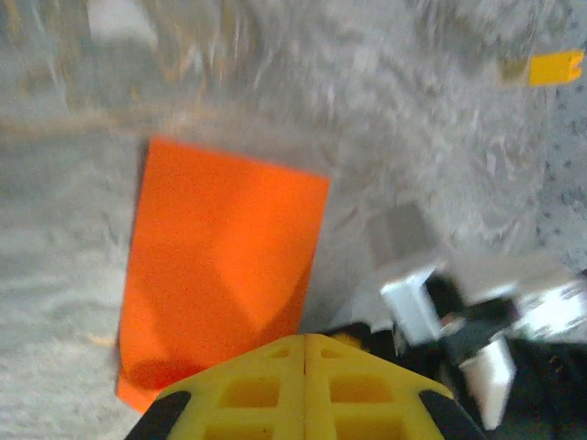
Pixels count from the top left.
Let me know how far beyond pixel (183,397) pixel (563,35) sits along the viewing direction. (in cm) Use a full sentence.

Depth-wise, pixel (563,35) exceeds pixel (183,397) by 41.7 cm.

what's the real distance pixel (276,32) to pixel (183,397)
(in cm) Use a full sentence.

A string stretched from pixel (276,32) to pixel (183,397) would measure 15.0 cm.

What's the camera's distance to pixel (434,40) in cm? Use a full sentence.

The camera sees pixel (434,40) at a depth of 25.2 cm.

I want to know how far pixel (507,374) is from the camera. (in cm) Use a full sentence.

The camera sees pixel (507,374) at a depth of 14.4 cm.

Pixel (89,359) is how far from the camera in cm? Use a full sentence.

The camera is separated from pixel (89,359) by 12.7 cm.

Which is closer to the camera if you compare pixel (551,230) and pixel (276,32)? Use a full sentence.

For pixel (551,230) versus pixel (276,32), closer to the camera is pixel (276,32).

Measure pixel (551,230) to pixel (434,40), straight line. (in cm) Use a full sentence.

The 3D distance between pixel (551,230) and pixel (434,40) comes to 51.2 cm.

